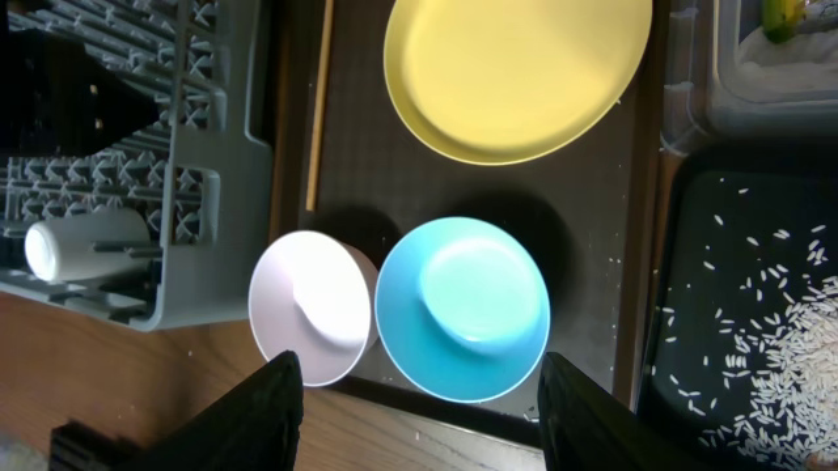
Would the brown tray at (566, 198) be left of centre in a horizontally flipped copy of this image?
Yes

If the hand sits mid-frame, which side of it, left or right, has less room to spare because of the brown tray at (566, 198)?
Right

